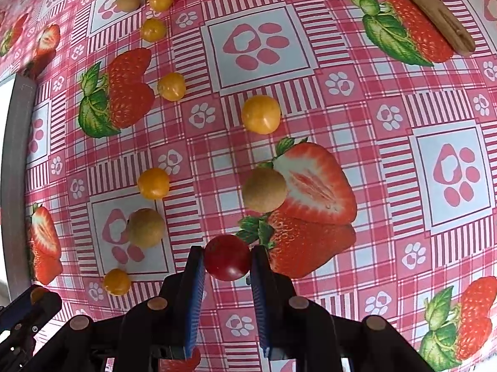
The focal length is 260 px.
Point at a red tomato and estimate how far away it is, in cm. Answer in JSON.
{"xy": [226, 252], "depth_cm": 11.3}
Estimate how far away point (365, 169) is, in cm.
14.8
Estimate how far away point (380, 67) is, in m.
0.145
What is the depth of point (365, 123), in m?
0.148
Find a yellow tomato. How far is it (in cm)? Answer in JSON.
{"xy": [261, 112], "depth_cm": 14.7}
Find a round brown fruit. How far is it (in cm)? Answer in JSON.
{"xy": [264, 191], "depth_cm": 15.2}
